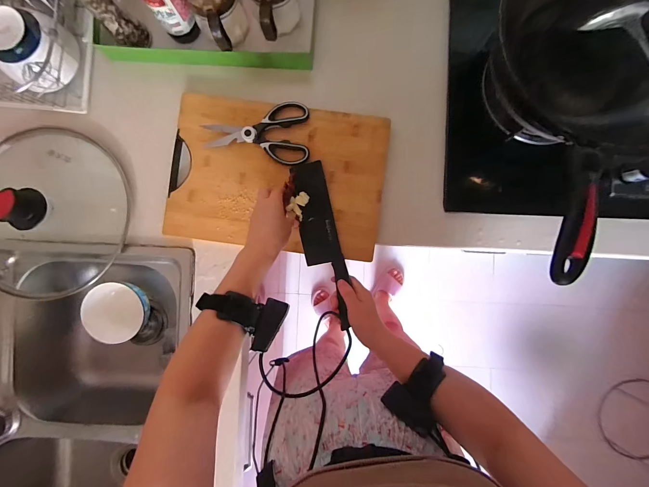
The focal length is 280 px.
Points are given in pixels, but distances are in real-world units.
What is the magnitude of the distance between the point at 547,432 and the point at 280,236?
1.878m

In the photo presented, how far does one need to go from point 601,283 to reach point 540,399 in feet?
2.186

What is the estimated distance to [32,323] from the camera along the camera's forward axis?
1.889ft

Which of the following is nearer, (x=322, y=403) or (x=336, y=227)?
(x=322, y=403)

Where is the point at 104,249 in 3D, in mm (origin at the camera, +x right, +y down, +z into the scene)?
(-451, 12, 579)

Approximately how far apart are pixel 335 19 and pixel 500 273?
4.300 ft

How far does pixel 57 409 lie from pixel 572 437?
209.5cm

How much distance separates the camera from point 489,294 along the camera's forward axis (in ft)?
4.858

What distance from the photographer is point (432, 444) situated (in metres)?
0.383

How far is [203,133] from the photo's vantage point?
497 millimetres

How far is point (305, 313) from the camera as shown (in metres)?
1.306

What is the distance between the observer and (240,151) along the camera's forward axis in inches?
19.73

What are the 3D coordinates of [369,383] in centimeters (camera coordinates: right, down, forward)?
(7.6, 23.4, 47.1)

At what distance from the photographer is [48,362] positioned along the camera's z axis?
597 millimetres

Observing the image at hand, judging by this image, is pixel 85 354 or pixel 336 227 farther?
pixel 85 354

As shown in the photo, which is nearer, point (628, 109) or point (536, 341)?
point (628, 109)

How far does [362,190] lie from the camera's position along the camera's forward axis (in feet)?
1.649

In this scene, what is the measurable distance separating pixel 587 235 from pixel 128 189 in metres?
0.691

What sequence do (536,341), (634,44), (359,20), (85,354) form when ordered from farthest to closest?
(536,341)
(85,354)
(359,20)
(634,44)

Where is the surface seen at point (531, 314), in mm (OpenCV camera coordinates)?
(1018, 350, 1388)

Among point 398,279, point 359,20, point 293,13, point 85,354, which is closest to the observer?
point 293,13

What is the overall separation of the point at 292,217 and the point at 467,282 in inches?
54.00

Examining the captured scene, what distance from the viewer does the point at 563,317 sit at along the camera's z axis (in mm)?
1333
